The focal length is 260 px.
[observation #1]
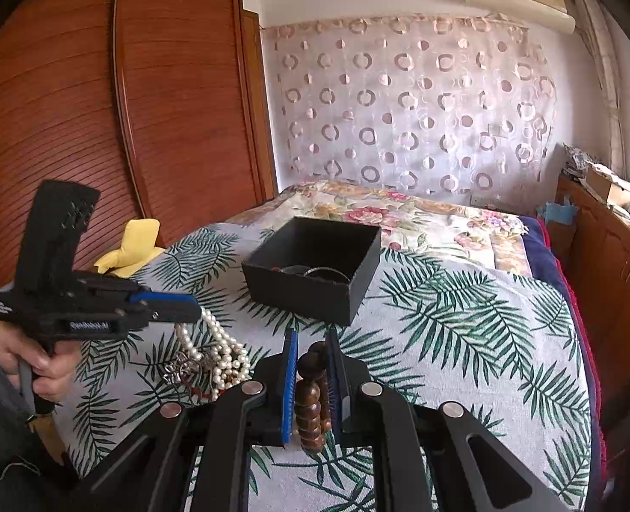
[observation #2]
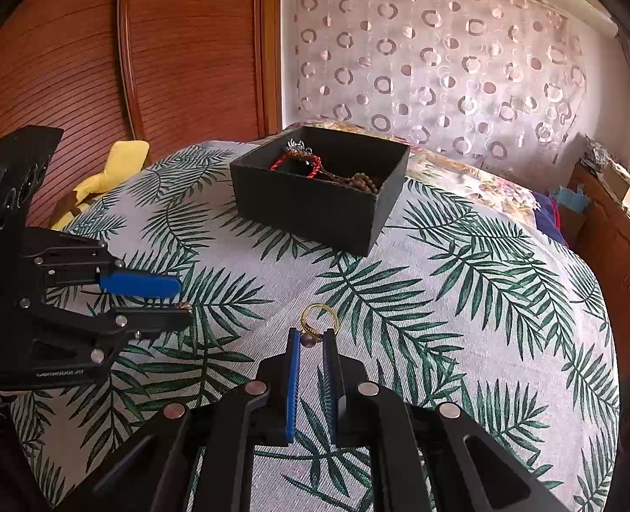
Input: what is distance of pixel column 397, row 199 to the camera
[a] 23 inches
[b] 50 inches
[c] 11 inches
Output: [c] 11 inches
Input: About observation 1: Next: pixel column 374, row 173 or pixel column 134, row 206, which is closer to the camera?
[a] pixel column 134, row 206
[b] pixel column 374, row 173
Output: [a] pixel column 134, row 206
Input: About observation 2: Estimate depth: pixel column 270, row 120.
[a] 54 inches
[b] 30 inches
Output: [a] 54 inches
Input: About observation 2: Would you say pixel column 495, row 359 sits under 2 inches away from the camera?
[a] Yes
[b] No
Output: [b] No
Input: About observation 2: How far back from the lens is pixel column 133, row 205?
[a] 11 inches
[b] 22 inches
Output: [a] 11 inches
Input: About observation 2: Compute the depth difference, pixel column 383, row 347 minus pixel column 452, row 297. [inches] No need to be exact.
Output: -1 inch
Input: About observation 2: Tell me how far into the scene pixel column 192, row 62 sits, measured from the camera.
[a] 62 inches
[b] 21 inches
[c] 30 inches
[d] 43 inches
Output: [c] 30 inches
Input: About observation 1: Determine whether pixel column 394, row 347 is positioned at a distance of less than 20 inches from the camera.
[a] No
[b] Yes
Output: [b] Yes
